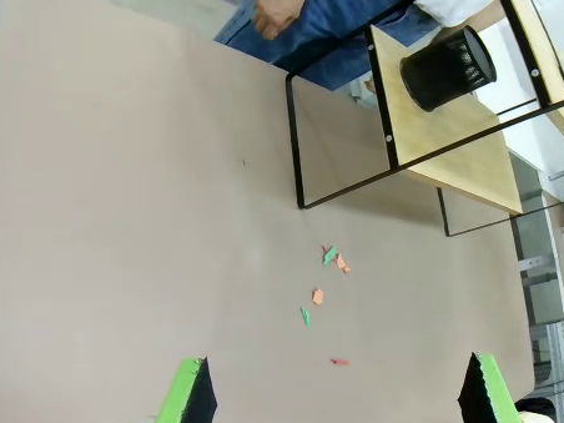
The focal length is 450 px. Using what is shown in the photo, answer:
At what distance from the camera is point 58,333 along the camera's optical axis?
35.2cm

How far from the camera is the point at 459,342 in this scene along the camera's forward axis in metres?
0.778

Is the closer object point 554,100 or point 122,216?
point 554,100

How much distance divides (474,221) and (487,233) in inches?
2.47

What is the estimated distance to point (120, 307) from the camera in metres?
0.399

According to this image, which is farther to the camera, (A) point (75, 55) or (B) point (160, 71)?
(B) point (160, 71)

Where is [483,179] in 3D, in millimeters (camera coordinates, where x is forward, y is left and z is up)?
(644, -307, 53)

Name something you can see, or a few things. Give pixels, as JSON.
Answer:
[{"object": "shelf", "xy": [462, 149]}]

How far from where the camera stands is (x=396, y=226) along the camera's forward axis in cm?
73.5

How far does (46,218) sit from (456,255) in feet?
2.426

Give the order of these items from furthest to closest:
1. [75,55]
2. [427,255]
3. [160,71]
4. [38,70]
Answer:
[427,255] → [160,71] → [75,55] → [38,70]

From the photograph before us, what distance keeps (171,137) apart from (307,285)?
24.5 centimetres

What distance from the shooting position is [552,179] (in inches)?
82.91

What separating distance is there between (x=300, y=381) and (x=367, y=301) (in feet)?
0.573

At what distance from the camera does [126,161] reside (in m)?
0.446

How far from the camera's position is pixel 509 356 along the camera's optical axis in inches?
36.01

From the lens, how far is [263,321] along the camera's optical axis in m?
0.503

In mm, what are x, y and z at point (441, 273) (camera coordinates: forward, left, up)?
(789, -291, -113)
